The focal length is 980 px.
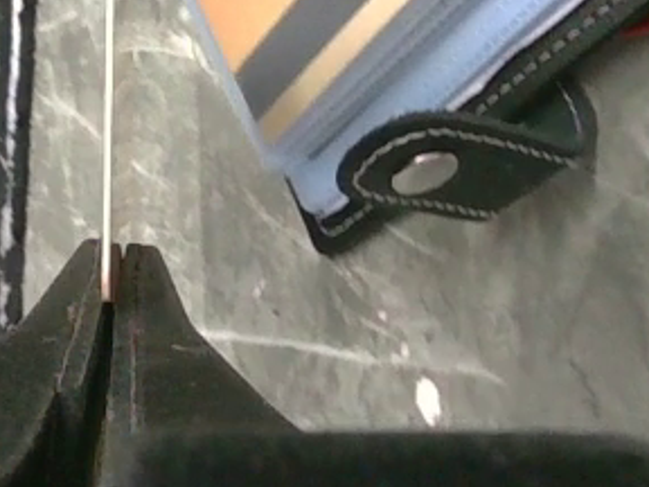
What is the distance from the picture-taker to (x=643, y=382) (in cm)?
17.4

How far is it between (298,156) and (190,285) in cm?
5.5

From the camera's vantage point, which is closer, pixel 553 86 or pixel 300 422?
pixel 553 86

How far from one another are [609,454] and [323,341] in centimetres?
17.9

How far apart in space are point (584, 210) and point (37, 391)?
0.116 meters

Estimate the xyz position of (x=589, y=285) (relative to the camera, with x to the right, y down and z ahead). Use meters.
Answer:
(0.044, 0.007, 0.178)

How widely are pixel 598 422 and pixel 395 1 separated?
0.080m

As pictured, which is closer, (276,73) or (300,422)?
(276,73)

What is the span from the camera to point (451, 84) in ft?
0.569

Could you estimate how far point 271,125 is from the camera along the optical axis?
0.644 ft

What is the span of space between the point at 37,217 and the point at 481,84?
0.150 meters

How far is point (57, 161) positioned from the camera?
0.266 m

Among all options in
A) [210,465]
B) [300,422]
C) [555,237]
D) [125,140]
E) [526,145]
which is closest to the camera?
[210,465]

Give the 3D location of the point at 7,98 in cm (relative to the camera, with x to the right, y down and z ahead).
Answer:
(-9.4, -4.3, 27.8)

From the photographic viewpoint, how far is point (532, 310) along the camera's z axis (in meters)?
0.184

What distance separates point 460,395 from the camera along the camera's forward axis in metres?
0.195

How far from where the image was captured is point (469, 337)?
193mm

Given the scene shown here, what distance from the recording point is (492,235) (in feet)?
0.617

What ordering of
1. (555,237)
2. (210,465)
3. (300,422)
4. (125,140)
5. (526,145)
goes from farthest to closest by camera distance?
(125,140) > (300,422) > (555,237) > (526,145) > (210,465)

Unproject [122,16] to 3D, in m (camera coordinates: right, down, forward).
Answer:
(-0.052, -0.059, 0.245)

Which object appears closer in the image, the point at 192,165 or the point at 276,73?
the point at 276,73

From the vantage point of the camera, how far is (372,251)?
0.669 feet
